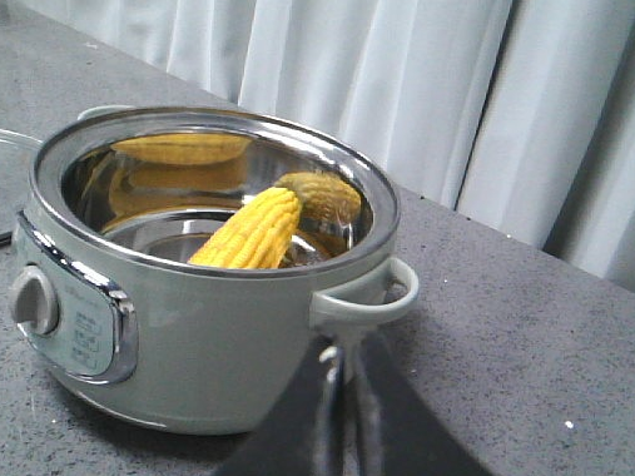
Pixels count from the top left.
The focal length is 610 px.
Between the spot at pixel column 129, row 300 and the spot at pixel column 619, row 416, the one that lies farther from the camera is the spot at pixel column 619, row 416.
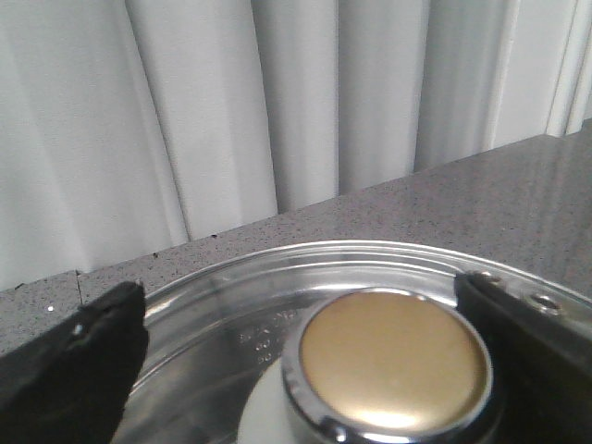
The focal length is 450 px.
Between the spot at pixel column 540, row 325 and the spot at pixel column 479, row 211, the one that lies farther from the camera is the spot at pixel column 479, row 211.
